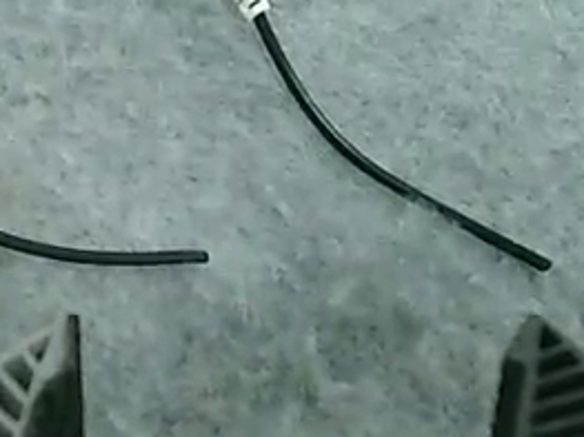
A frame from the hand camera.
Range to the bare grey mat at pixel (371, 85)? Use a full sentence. The bare grey mat at pixel (371, 85) sits 34.5 centimeters from the camera.
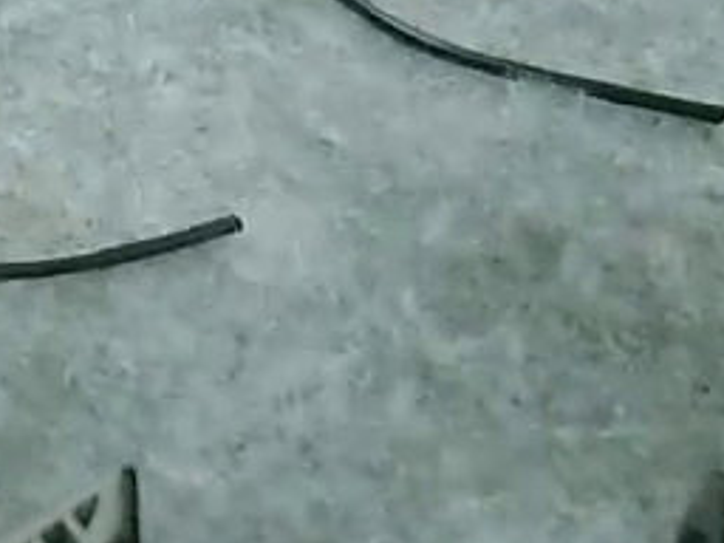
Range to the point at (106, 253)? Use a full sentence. The point at (106, 253) sits 22.7 centimeters from the camera.
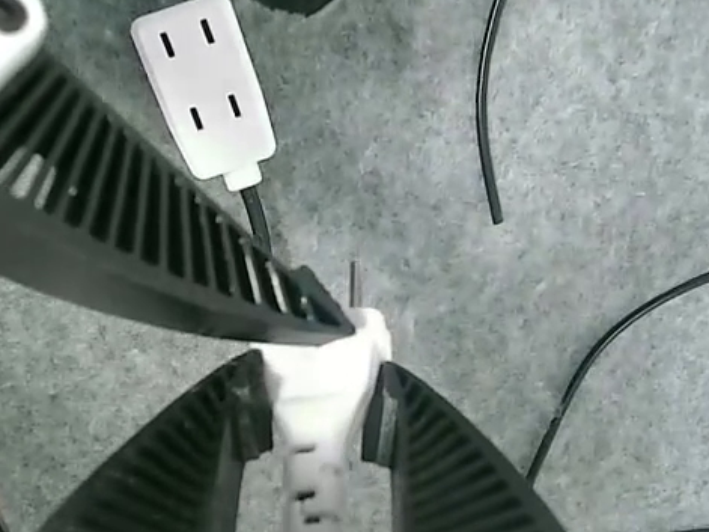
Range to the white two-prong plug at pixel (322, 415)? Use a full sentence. The white two-prong plug at pixel (322, 415) sits 11.7 centimeters from the camera.
